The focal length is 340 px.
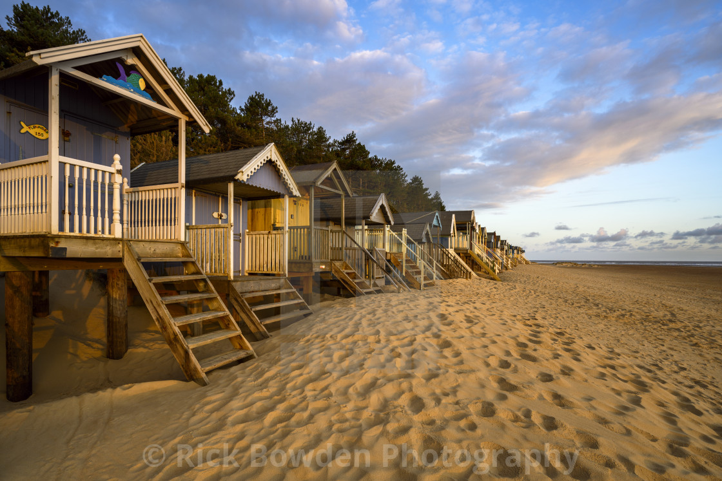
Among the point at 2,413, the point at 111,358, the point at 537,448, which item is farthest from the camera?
the point at 111,358

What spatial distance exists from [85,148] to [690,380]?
12139 millimetres

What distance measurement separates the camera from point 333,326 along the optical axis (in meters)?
6.84

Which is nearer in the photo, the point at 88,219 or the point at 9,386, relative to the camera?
the point at 9,386

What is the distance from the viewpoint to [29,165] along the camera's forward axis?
204 inches

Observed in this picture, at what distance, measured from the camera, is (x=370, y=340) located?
5.78m

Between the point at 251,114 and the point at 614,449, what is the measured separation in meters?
30.5

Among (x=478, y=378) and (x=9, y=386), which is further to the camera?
(x=9, y=386)

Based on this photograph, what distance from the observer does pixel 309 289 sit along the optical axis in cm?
1139

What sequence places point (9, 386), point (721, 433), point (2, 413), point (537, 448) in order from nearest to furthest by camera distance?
point (537, 448) < point (721, 433) < point (2, 413) < point (9, 386)

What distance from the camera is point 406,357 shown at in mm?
4945

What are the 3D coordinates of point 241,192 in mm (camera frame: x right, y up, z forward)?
(-3650, 1476, 10305)

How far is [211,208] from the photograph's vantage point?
10227mm

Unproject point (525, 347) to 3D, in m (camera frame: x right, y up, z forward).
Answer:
(2.65, -1.72, 5.44)

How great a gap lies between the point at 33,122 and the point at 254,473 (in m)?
8.32

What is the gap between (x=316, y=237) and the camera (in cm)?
1167

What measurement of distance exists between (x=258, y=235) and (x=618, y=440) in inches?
337

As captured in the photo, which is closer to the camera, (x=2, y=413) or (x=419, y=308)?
(x=2, y=413)

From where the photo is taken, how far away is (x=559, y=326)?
7559 millimetres

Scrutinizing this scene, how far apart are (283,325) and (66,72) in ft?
19.8

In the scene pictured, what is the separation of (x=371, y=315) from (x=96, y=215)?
637cm

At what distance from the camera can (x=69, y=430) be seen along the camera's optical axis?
3932 mm

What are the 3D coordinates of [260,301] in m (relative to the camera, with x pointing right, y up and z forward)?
(-3.43, -2.09, 11.54)
